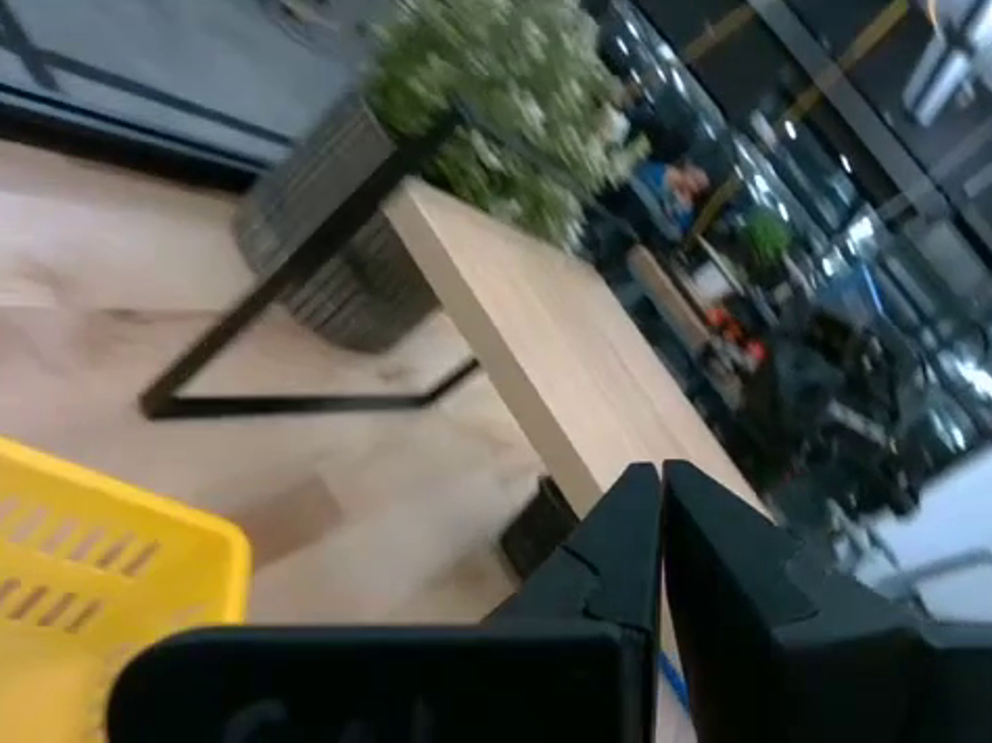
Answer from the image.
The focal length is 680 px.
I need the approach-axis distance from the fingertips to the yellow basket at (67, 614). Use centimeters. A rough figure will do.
7

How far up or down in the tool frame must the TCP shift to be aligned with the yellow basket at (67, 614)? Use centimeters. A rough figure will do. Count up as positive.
-8

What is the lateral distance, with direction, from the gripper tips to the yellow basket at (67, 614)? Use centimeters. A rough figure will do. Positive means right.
-17

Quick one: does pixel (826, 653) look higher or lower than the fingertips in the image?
lower

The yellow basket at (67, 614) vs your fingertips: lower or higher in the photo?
lower

